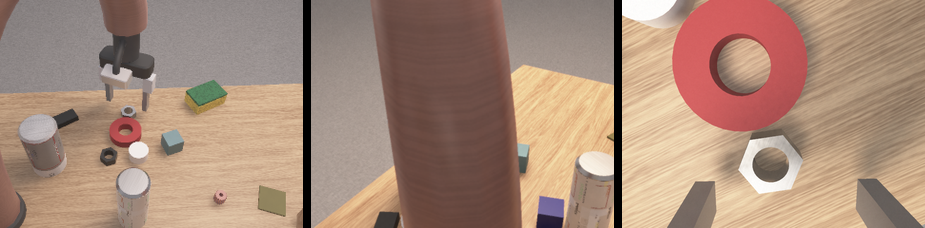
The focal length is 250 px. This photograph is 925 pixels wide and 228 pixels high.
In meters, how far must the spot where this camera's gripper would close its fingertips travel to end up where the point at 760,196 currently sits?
0.029

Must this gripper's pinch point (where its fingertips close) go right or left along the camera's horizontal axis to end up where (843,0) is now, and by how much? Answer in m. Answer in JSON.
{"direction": "right", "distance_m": 0.033}

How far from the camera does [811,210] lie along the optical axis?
0.544ft

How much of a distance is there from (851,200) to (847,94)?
69 millimetres

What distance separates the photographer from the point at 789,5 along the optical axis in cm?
14.5

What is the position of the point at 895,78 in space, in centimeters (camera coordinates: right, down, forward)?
(7.3, -2.1, 15.3)

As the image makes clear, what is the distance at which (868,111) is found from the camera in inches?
6.13

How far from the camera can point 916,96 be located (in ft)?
0.506

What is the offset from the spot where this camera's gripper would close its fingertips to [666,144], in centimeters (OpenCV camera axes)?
(-7.4, -2.5, 1.7)

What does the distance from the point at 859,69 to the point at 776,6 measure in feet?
0.203

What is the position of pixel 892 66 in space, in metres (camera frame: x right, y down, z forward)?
(0.071, -0.028, 0.151)

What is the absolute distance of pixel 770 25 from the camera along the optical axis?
12.9 centimetres

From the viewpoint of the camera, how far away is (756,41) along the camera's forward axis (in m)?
0.146

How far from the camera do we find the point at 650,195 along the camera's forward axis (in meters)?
0.163

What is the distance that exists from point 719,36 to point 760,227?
0.399 feet

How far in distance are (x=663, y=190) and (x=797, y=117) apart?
97 mm

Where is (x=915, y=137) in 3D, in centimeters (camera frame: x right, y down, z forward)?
(8.9, 1.5, 15.9)

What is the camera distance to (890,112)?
0.156 metres

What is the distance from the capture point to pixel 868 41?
5.87 inches

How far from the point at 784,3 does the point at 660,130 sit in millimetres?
106

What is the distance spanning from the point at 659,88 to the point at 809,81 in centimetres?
9.0
